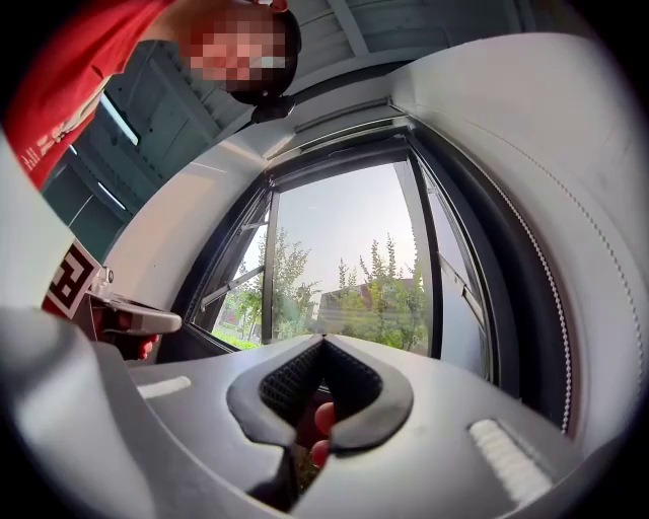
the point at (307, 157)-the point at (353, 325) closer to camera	point at (353, 325)
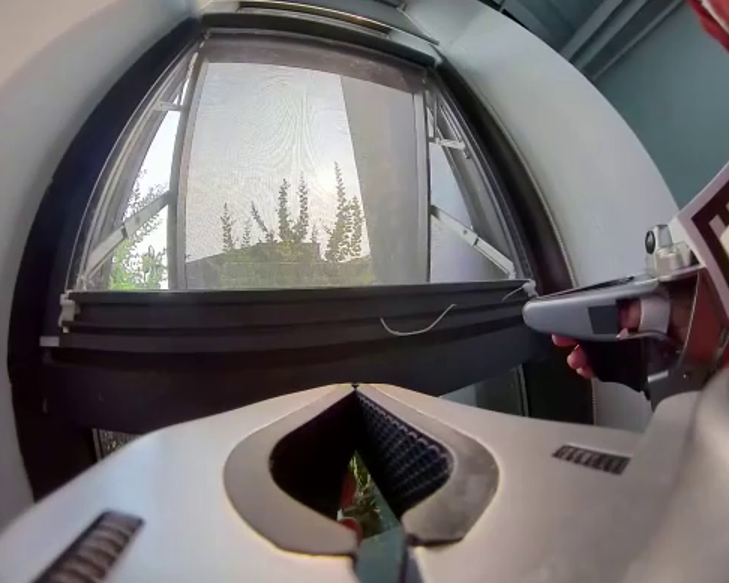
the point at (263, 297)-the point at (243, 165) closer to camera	point at (263, 297)
